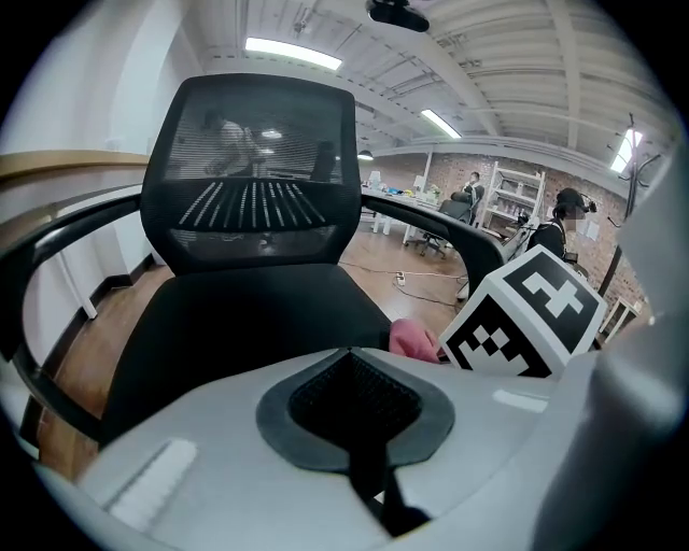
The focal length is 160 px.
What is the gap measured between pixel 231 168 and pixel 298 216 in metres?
0.18

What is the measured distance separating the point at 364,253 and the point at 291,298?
5.364ft

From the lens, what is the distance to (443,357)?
18.4 cm

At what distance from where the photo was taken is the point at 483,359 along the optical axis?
73mm

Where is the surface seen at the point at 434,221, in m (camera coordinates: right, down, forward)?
(0.132, -0.072, 0.218)

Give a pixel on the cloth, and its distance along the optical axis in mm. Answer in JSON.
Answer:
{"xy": [411, 341], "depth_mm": 218}

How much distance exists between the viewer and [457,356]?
0.09m

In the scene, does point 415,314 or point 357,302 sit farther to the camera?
point 415,314

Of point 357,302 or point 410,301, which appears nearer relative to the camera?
point 357,302

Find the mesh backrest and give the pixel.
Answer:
(253, 173)

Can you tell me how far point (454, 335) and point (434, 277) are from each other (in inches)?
68.73

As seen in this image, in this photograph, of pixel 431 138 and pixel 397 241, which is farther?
pixel 431 138

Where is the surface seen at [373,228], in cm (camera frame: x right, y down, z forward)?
(55.9, -82.6, 319.5)

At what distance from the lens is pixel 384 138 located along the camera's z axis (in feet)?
13.76

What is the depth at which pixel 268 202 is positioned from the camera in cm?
32.4

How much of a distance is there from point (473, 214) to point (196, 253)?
13.330 ft

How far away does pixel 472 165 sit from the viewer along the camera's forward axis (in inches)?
120.03

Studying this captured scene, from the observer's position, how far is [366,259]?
1747mm

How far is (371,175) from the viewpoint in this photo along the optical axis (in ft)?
8.96
